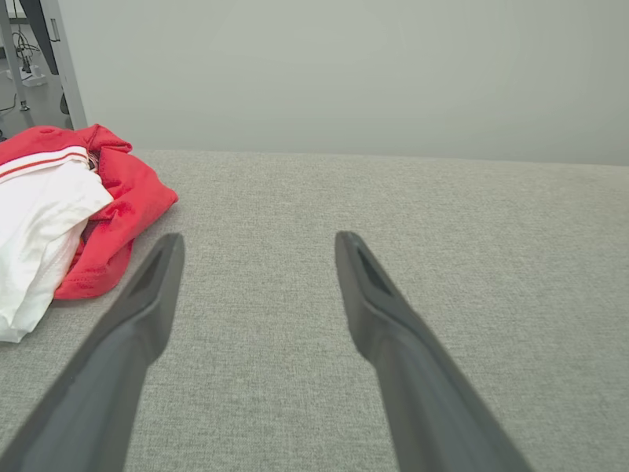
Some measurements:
Looking through the camera, the point at <298, 246> is about 0.307 m away.
Seen from the camera, the point at <601, 280> lies at a depth of 0.321 m.
The distance from the camera to the point at <135, 342> is 0.069 m.
